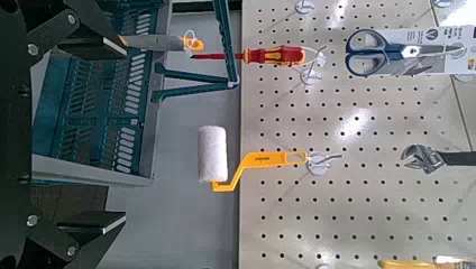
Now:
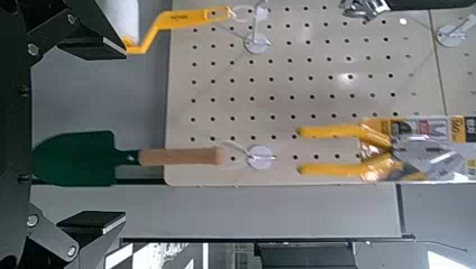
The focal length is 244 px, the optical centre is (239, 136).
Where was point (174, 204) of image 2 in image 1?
out of view
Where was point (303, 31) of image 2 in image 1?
[358, 155]
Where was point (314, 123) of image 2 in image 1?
[374, 244]
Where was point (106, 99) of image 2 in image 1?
[179, 206]
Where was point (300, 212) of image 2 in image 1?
out of view
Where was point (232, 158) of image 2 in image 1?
out of view
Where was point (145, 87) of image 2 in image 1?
[214, 197]
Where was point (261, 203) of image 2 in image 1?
out of view
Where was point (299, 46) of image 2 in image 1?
[355, 169]
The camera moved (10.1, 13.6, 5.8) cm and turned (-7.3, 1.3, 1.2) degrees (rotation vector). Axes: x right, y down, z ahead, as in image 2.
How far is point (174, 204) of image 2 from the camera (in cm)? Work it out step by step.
Same point in image 1: out of view, so can't triangulate
Depth by eye: about 35.0 cm
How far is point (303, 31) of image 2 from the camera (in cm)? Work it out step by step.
Same point in image 1: (358, 155)
Lens distortion: small
Without the rotation = (358, 155) rotated by (7.3, -1.3, -1.2) degrees = (351, 121)
Parallax in y = 121 - 31 = 90 px
Pixels from centre = 121 - 136 = -15 px
Depth = (focal length * move down - pixels from centre * move ahead) / parallax = (244 * 13.6 - (-15) * 5.8) / 90 = (3318.4 - (-87)) / 90 = 3405.4 / 90 = 37.8 cm
